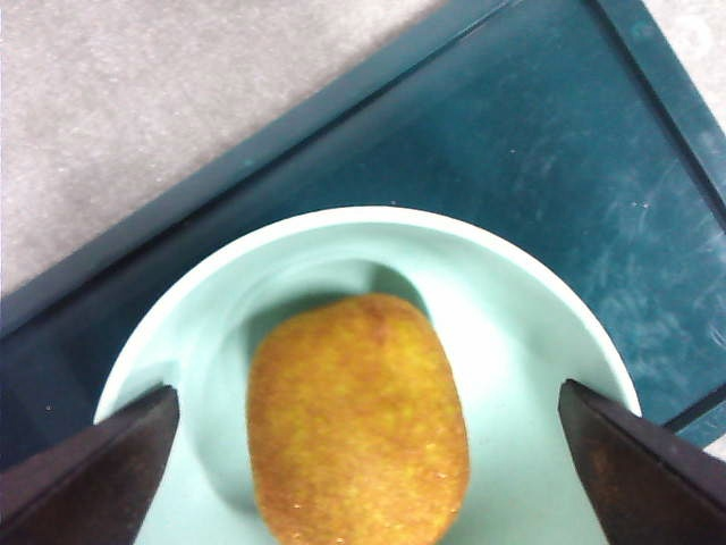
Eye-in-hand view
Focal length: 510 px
Operator: Tell me the distance between the camera and the tray @ (x=546, y=148). Report lengths in mm. Answer in JSON.
Robot: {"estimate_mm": 172}
Operator: Work out how far the bowl @ (x=511, y=307) is from the camera's viewpoint. Report lengths in mm. Answer in JSON.
Robot: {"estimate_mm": 148}
Operator: Camera distance of the orange-brown fruit @ (x=356, y=426) (mm)? Answer in JSON.
Robot: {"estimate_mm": 122}
Operator: Okay, point (x=338, y=481) versus point (x=261, y=309): which one's closer to the camera? Answer in JSON.
Robot: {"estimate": "point (x=338, y=481)"}
Operator: In this picture, how far from the camera is point (x=492, y=429) (mm)? Answer in JSON.
Robot: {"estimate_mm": 163}
